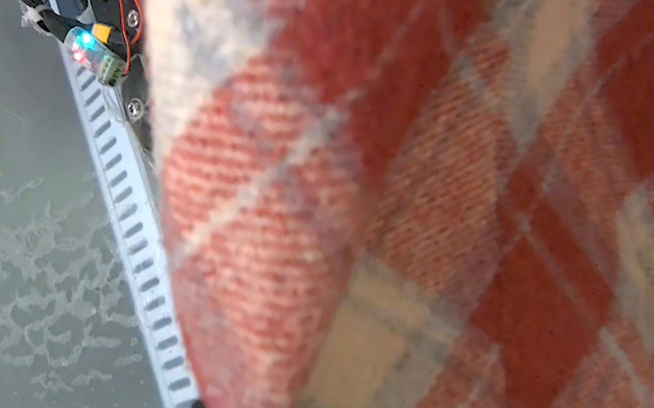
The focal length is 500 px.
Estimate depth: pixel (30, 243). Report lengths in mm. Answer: 341 mm
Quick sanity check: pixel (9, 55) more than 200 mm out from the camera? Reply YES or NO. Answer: YES
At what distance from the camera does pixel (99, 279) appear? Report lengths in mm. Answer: 310 mm
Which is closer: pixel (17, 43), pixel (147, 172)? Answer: pixel (147, 172)
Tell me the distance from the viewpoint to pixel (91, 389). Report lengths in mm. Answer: 320 mm
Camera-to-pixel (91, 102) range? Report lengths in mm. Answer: 302 mm
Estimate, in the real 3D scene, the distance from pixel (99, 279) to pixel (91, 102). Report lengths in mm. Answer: 107 mm
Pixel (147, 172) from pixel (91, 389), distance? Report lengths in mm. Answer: 142 mm
